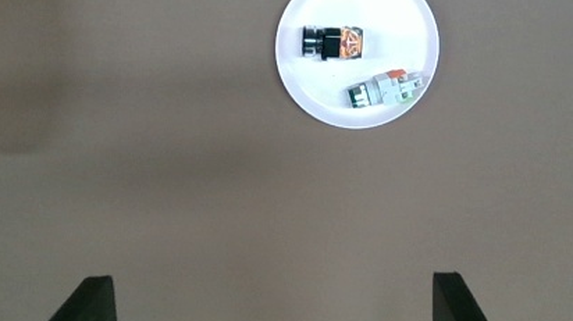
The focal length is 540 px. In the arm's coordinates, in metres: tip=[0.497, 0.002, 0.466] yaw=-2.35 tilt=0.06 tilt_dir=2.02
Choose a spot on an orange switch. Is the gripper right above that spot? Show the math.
Orange switch: pixel (334, 43)
Where the gripper would land: (303, 70)
Offset right in the picture ≈ 0.034 m
Offset up in the picture ≈ 0.034 m
Picture right, in the arm's axes = (cos(yaw), sin(yaw)) = (cos(-2.35), sin(-2.35)) = (-0.703, -0.711)
Picture up, in the arm's axes = (-sin(yaw), cos(yaw)) = (0.711, -0.703)
Move = offset right * picture right + offset up * picture up = 0.034 * (-0.703, -0.711) + 0.034 * (0.711, -0.703) = (0.000, -0.048) m
Target = tip + move = (0.497, 0.002) + (0.000, -0.048) = (0.497, -0.046) m
Length of the move = sqrt(0.000^2 + (-0.048)^2) = 0.048 m
Lined up (within 0.02 m)? 0.048 >= 0.02, so no
